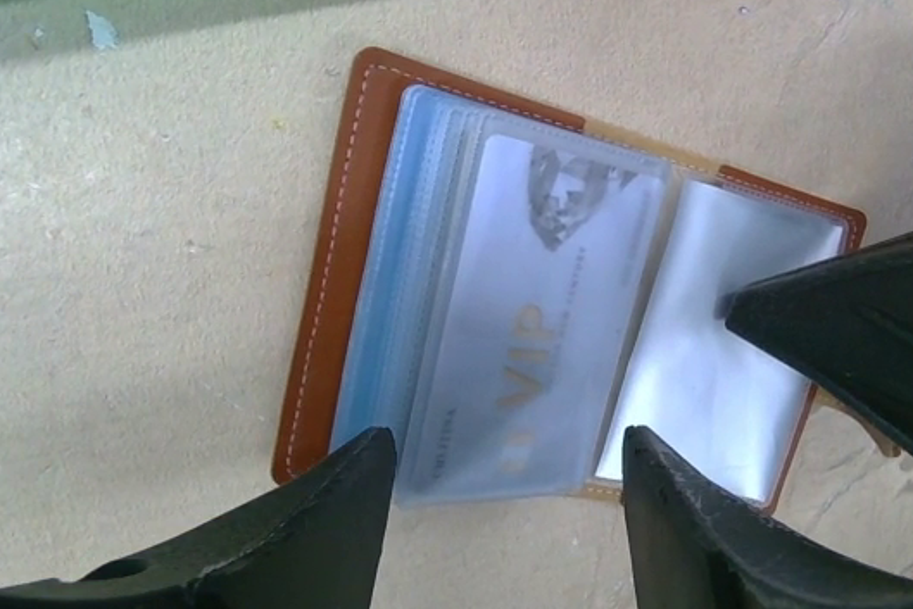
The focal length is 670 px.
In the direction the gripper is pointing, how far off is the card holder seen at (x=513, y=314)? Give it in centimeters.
3.2
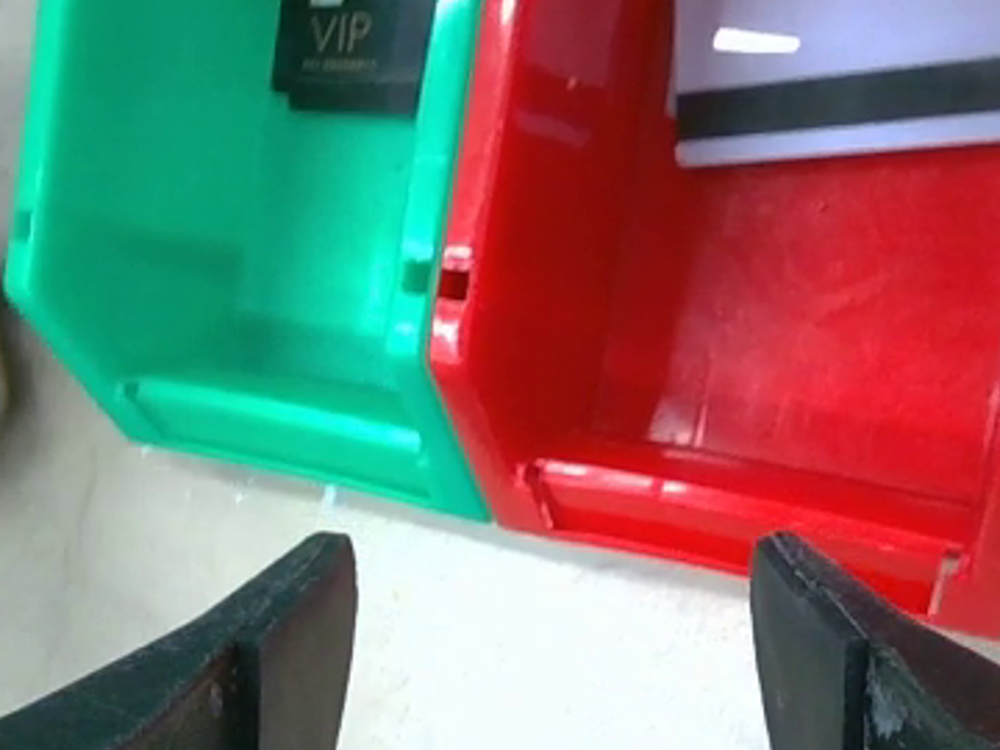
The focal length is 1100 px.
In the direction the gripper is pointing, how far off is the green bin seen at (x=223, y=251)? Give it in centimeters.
16.4
